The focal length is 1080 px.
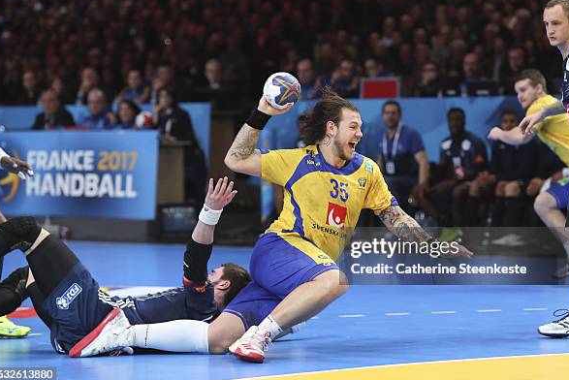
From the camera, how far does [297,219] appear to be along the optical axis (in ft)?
21.6

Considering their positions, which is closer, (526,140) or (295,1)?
(526,140)

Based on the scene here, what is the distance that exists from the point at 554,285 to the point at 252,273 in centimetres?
361

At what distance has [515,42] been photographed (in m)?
15.3

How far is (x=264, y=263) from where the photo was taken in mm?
6520

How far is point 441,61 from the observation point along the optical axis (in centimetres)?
1565

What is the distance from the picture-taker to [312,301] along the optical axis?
243 inches

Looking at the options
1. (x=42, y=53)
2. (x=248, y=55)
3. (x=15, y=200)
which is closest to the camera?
(x=15, y=200)

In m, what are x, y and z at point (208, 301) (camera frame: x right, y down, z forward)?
(-0.46, 0.67, 6.52)

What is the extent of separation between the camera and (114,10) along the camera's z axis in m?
23.2

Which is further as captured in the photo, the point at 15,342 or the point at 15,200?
the point at 15,200

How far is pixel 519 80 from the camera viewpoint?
10185 mm

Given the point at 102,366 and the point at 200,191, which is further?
the point at 200,191

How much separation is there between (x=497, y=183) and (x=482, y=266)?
535 centimetres

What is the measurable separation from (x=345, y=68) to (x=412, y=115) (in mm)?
2359

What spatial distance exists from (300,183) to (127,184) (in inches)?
323

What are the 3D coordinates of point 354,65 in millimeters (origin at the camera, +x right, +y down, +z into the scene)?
(995, -1777, 15428)

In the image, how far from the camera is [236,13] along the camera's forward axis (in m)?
20.4

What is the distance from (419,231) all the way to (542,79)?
394 centimetres

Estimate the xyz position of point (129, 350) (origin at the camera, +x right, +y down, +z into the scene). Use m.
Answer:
(-0.91, 0.94, 6.35)

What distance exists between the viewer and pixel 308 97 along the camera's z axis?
47.0 ft

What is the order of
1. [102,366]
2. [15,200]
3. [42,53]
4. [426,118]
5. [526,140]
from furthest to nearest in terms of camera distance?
[42,53] > [15,200] > [426,118] > [526,140] > [102,366]

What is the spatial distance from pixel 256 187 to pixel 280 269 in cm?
935
